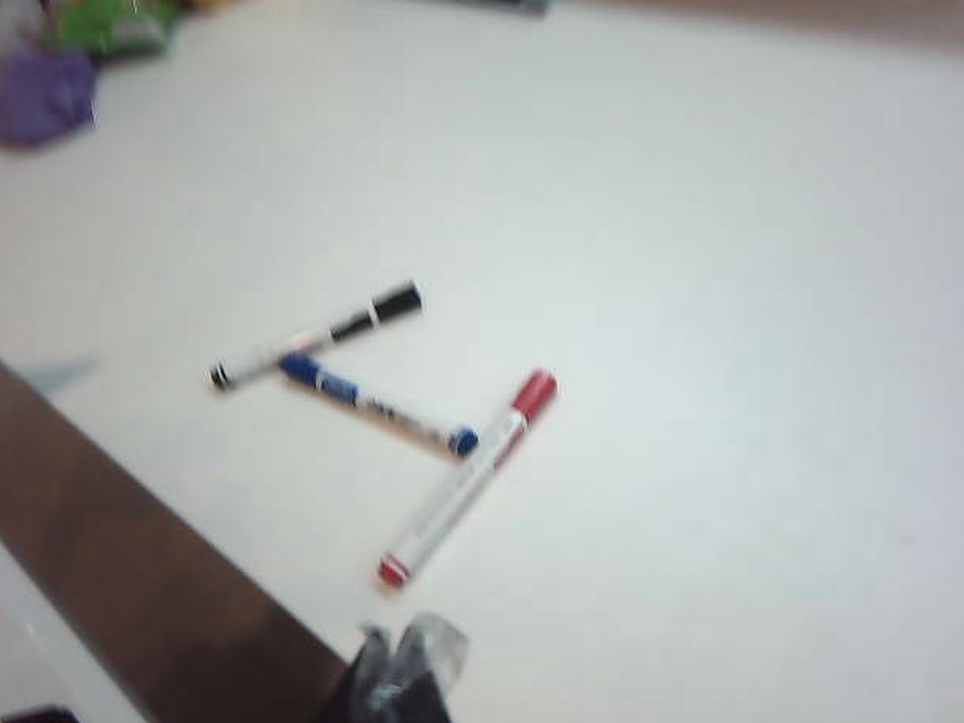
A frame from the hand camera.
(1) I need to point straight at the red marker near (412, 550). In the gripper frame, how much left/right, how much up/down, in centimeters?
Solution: 2.2 left, then 19.9 down
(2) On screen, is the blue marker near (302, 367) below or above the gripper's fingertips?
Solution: above
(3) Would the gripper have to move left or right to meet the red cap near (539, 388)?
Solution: right
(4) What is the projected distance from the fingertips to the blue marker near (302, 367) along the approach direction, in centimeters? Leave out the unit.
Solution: 31.9
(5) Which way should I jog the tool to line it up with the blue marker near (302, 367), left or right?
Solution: left
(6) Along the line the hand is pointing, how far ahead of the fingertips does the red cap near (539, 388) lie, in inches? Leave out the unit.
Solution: 11.0
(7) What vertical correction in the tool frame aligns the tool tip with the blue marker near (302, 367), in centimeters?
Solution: 16.4 down
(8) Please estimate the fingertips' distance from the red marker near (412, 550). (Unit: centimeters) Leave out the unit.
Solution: 28.4
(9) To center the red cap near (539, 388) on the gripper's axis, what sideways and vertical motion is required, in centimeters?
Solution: 4.5 right, then 15.0 down
